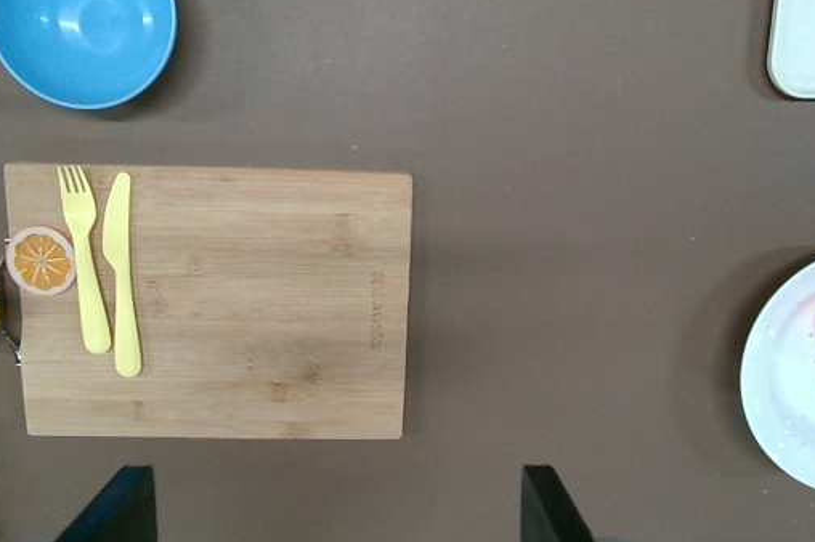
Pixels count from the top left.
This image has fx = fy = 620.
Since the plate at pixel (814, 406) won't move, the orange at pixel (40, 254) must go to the right in the image to meet it.
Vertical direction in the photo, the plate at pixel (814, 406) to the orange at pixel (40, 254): up.
